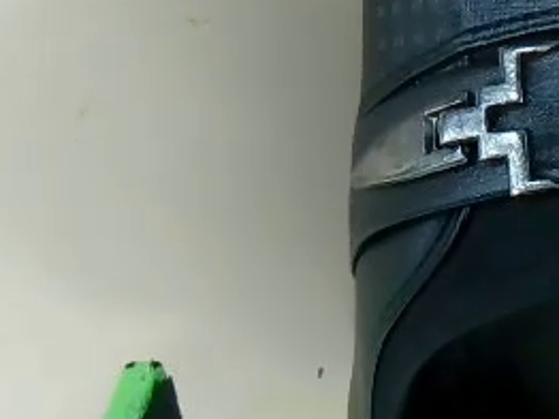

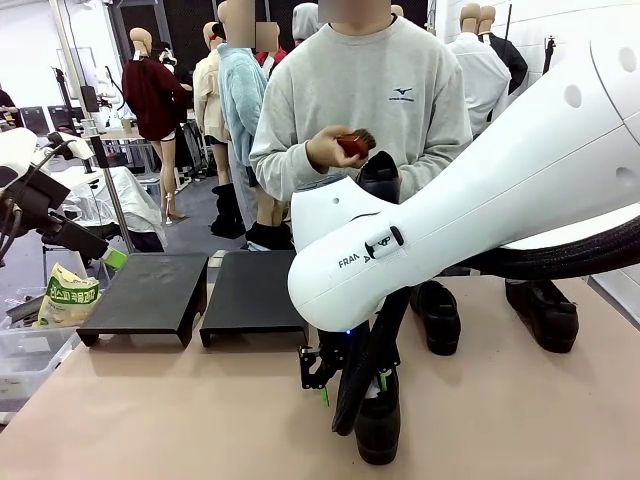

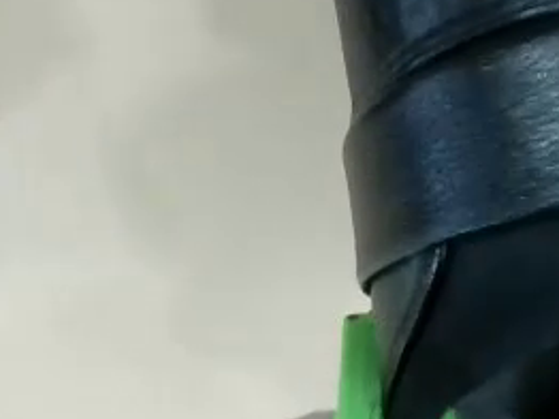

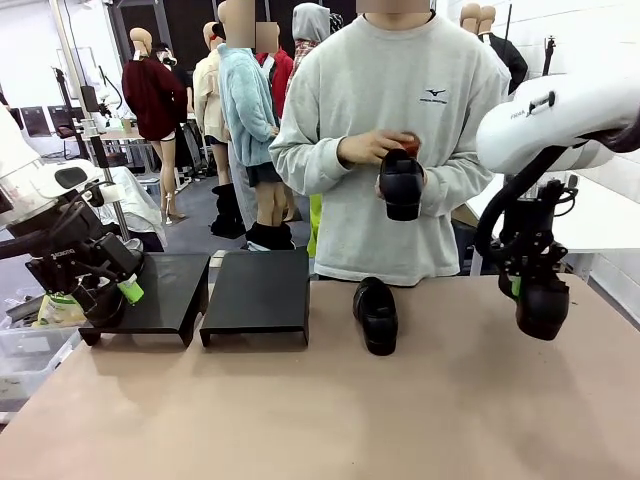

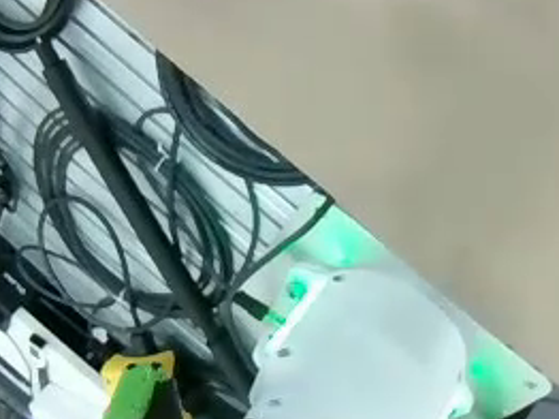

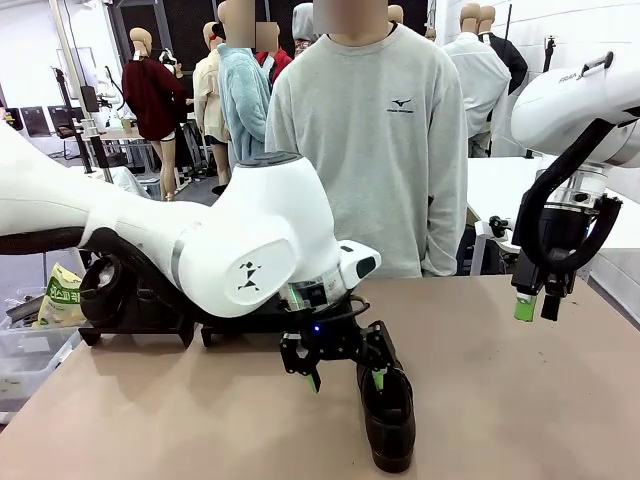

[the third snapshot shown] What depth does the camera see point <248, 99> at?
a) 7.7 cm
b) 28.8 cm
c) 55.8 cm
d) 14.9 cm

b) 28.8 cm

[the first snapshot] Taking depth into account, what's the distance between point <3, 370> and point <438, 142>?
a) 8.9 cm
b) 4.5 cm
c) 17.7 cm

c) 17.7 cm

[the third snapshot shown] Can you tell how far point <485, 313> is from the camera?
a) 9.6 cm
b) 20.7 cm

a) 9.6 cm

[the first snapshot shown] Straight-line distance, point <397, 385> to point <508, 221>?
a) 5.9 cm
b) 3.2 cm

b) 3.2 cm

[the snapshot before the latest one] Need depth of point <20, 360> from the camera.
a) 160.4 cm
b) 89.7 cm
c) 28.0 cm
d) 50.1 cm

b) 89.7 cm

